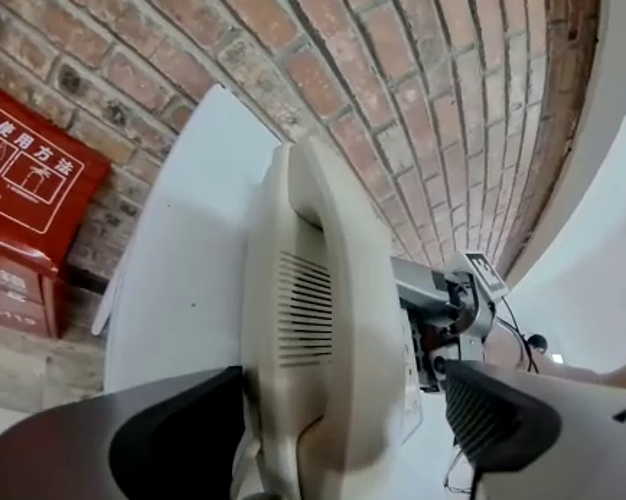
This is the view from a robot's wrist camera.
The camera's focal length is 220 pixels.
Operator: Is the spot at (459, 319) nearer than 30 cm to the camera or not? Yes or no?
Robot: Yes
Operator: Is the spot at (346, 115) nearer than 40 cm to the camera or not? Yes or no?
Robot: Yes
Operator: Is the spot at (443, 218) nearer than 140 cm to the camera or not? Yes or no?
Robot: Yes
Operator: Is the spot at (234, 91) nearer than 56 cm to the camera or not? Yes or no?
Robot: Yes
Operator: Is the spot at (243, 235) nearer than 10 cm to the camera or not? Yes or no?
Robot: No
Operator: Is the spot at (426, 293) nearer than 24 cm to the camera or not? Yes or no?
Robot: Yes
